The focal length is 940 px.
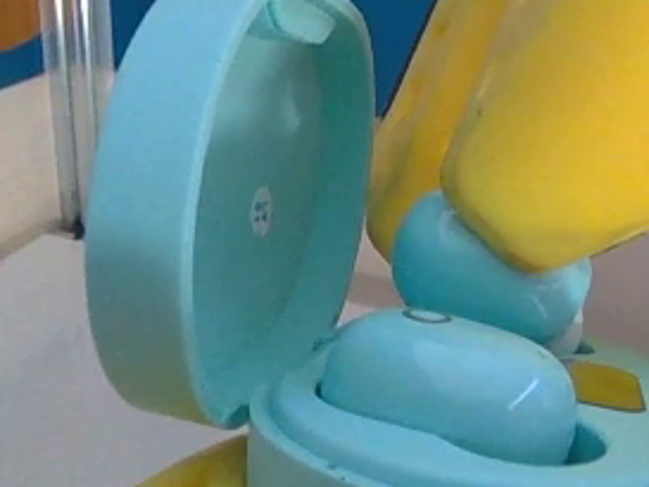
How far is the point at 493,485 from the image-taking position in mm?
67

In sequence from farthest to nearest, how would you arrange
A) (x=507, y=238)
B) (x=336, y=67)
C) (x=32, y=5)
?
(x=32, y=5) → (x=336, y=67) → (x=507, y=238)

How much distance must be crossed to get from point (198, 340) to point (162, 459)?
512 millimetres

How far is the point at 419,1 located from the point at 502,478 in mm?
665

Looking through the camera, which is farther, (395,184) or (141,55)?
(395,184)

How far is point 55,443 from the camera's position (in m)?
0.60

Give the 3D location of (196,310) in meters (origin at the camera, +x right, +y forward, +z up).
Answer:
(-0.012, 0.093, -0.006)

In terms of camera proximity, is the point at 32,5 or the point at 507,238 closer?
the point at 507,238

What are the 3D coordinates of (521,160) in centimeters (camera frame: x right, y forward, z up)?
(1.8, 8.6, 0.8)

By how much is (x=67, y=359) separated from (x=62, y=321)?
2.01 inches

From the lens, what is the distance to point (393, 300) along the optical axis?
76.8 centimetres

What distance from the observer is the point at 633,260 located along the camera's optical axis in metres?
0.70

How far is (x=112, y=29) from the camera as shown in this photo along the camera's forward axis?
831 mm

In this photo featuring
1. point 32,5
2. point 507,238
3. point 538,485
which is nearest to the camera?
point 538,485

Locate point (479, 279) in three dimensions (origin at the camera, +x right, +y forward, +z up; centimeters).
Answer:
(1.6, 9.3, -0.4)

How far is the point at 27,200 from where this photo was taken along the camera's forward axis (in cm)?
85.3

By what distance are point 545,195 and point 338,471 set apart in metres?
0.03

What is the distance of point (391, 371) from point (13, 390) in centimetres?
60.8

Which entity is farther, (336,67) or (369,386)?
(336,67)

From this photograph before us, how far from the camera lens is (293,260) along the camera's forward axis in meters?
0.12

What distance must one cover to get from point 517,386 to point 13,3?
2.566ft

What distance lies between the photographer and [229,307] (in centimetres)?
10.1

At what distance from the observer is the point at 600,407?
0.277ft
